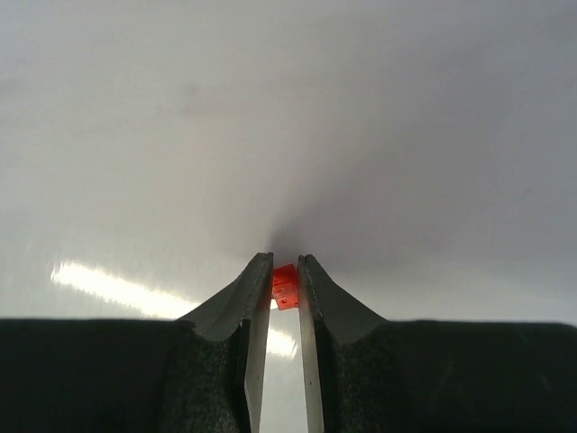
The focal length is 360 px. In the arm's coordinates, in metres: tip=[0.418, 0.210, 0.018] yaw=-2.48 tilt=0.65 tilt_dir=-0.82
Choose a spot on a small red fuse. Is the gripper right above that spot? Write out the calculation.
Small red fuse: at (285, 280)
Spot straight below the gripper: (278, 259)
Gap right in the image ≈ 0.004 m
Gap up in the image ≈ -0.008 m
Image right, in the arm's axes = (cos(yaw), sin(yaw)) = (cos(-2.48), sin(-2.48)) = (-0.789, -0.614)
Image up, in the arm's axes = (-sin(yaw), cos(yaw)) = (0.614, -0.789)
Move = gap right * image right + gap up * image up = 0.004 * (-0.789, -0.614) + (-0.008) * (0.614, -0.789) = (-0.008, 0.004) m
Goal = tip + move = (0.418, 0.210) + (-0.008, 0.004) = (0.410, 0.214) m
Distance to move = sqrt((-0.008)^2 + 0.004^2) = 0.009 m
Lined up (within 0.02 m)? 0.009 < 0.02, so yes
